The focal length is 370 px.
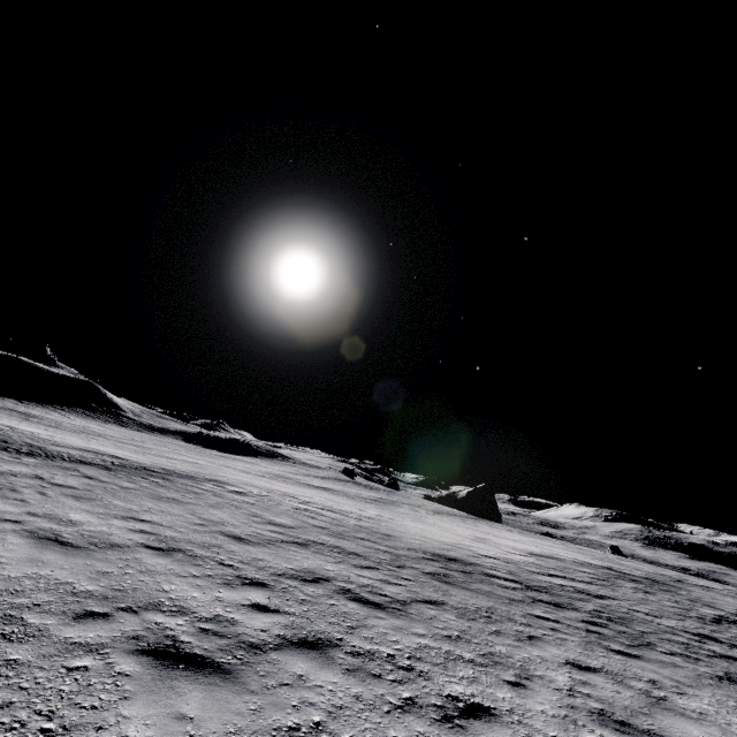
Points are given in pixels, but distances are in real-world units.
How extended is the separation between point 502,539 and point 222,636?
27.3 m

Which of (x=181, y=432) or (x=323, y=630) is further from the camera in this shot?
(x=181, y=432)

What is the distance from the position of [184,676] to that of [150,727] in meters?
0.76

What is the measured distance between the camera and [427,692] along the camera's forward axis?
4605 millimetres

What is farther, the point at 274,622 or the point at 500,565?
the point at 500,565

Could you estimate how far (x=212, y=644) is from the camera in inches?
178

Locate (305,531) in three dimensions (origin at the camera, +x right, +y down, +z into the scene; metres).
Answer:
(-2.16, 5.60, 12.66)

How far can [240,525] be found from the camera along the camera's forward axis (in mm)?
11102

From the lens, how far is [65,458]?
15.1m

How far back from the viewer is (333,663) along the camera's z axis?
15.6 feet

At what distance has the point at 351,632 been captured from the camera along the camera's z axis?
5793 millimetres

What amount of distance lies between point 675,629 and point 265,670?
1424 centimetres

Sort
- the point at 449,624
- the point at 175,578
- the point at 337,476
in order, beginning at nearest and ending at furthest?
the point at 175,578, the point at 449,624, the point at 337,476

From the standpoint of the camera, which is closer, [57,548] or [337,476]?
[57,548]

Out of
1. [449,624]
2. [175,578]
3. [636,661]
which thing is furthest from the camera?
[636,661]

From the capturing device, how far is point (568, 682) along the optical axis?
594 cm

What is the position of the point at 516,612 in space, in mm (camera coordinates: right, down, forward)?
(3721, 6124, 9266)

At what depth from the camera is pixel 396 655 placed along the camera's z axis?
5391 millimetres

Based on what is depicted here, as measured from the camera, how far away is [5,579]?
4832 millimetres

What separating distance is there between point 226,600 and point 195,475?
53.5 ft

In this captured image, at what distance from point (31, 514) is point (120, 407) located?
65.0m

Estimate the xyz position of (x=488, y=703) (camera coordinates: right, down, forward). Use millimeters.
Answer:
(1541, 4284, 4719)

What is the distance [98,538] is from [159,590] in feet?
8.37
